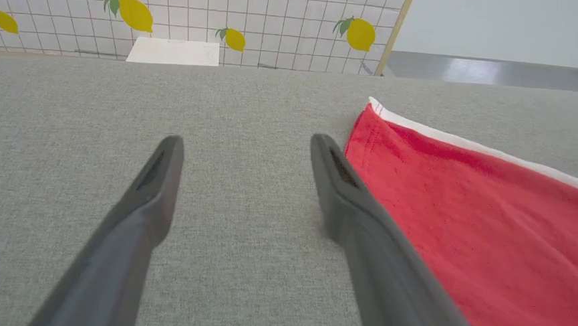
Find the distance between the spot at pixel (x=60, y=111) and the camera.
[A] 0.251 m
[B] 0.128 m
[A] 0.251 m
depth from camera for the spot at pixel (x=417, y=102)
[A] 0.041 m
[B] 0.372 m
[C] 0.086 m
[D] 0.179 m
[B] 0.372 m
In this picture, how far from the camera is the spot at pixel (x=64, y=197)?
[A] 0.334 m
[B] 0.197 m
[B] 0.197 m
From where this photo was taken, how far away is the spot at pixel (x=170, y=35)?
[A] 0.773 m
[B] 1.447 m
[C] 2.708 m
[A] 0.773 m
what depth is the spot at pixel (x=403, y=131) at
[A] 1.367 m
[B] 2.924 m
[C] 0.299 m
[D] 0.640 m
[C] 0.299 m
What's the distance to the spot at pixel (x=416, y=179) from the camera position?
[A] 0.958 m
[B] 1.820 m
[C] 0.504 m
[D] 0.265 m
[D] 0.265 m
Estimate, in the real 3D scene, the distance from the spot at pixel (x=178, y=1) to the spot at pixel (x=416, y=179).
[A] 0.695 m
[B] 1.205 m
[A] 0.695 m
